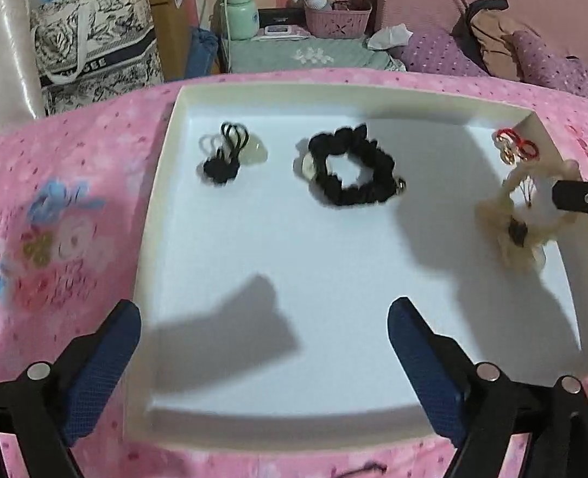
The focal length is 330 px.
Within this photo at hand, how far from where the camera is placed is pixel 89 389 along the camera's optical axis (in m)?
0.067

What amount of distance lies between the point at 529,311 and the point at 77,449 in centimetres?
30.5

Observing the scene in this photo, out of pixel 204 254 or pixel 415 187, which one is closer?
pixel 204 254

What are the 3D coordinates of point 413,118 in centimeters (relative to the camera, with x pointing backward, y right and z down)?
(-26.4, 10.5, -10.1)

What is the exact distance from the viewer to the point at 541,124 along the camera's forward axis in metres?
0.239

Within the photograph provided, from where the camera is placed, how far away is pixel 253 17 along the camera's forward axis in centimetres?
78.6

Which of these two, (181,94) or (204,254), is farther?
(181,94)

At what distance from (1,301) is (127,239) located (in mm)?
106

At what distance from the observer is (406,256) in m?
0.209

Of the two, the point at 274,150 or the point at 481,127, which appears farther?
the point at 481,127

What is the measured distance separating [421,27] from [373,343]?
995 millimetres

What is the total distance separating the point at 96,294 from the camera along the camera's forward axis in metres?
0.179

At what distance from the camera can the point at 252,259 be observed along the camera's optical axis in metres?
0.202

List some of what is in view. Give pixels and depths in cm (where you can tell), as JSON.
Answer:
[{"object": "small black hair tie", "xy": [227, 158]}, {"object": "white tray", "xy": [154, 215], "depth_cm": 18.1}, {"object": "pink bedspread", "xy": [7, 247], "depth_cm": 16.9}, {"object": "black scrunchie", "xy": [352, 174], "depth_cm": 23.4}]

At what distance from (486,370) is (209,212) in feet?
0.605

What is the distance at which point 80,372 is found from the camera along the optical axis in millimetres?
65

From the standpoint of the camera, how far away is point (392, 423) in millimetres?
162

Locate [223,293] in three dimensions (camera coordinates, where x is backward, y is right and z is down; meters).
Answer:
(-0.191, -0.040, 0.032)
